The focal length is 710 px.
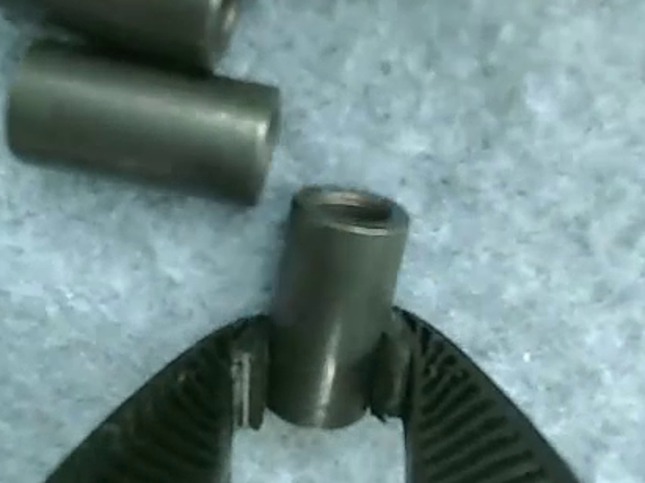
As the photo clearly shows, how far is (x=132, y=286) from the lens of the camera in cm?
11.9

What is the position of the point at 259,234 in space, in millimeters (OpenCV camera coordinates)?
(-10, -1, 115)

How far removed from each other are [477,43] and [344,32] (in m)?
0.020

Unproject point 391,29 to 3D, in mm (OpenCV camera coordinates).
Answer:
(10, -31, 102)

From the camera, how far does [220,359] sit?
108mm

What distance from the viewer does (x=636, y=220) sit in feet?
0.361

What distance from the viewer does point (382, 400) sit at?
0.110 m

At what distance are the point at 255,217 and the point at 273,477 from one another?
1.93 inches

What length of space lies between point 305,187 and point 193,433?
1.56 inches

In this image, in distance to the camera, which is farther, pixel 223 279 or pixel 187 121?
pixel 223 279

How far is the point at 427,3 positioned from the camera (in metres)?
0.100

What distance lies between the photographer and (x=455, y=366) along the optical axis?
4.20 inches

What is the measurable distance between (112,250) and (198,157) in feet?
0.102

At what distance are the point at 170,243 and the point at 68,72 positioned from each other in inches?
1.31

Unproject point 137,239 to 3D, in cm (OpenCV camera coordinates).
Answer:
(-3.0, 0.0, 11.6)

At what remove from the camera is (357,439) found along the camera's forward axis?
0.417 feet

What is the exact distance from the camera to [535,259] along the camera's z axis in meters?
0.114

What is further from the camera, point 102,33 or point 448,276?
point 448,276

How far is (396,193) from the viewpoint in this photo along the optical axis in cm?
11.1

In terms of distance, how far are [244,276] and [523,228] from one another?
0.151 ft
